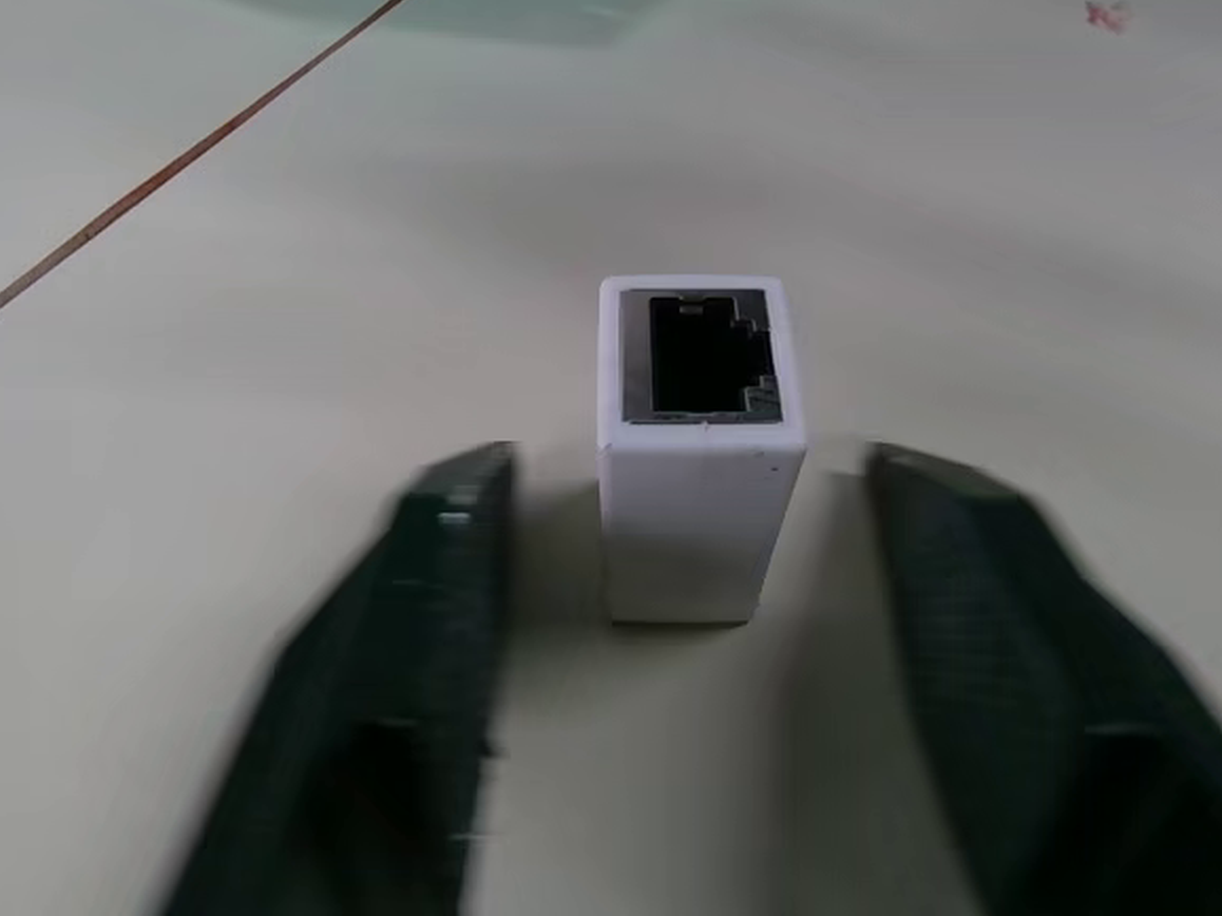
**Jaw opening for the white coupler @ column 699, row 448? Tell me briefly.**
roughly 1.8 cm

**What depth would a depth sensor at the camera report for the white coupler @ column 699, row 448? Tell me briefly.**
7.3 cm, roughly.

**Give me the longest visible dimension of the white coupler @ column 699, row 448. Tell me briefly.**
Maybe 3.8 cm.

